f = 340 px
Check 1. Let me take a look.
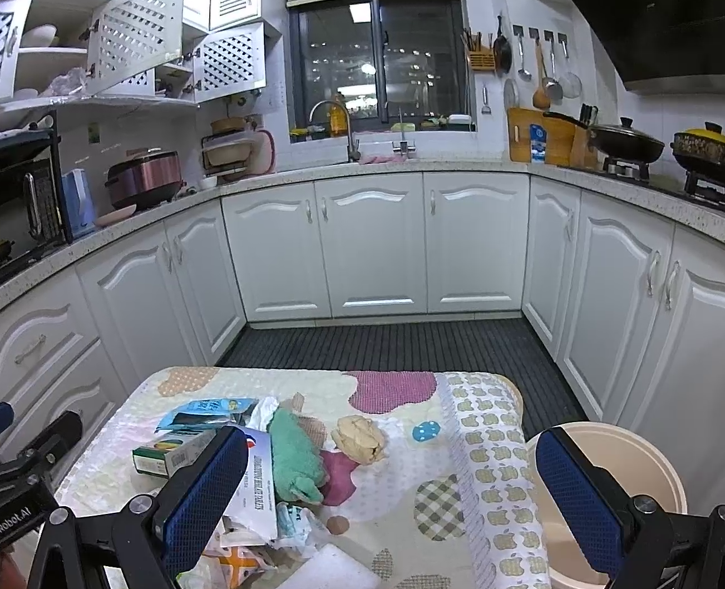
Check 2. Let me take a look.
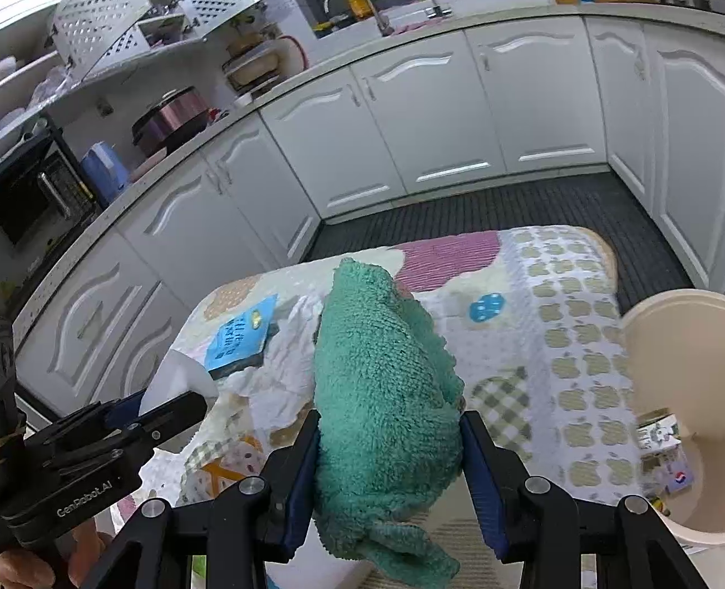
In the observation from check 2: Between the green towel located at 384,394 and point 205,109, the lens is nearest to the green towel located at 384,394.
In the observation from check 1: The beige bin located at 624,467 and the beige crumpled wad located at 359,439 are 16.1 inches apart.
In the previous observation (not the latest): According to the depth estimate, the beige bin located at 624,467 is 13.8 inches from the camera.
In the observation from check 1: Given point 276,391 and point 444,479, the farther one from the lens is point 276,391.
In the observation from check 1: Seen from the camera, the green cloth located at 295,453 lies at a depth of 11.3 inches.
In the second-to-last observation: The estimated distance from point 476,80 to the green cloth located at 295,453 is 80.1 inches.
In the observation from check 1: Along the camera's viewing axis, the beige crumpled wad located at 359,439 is 12.3 inches out.
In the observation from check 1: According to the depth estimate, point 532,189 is 50.2 inches from the camera.
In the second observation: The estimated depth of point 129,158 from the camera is 44.2 inches.
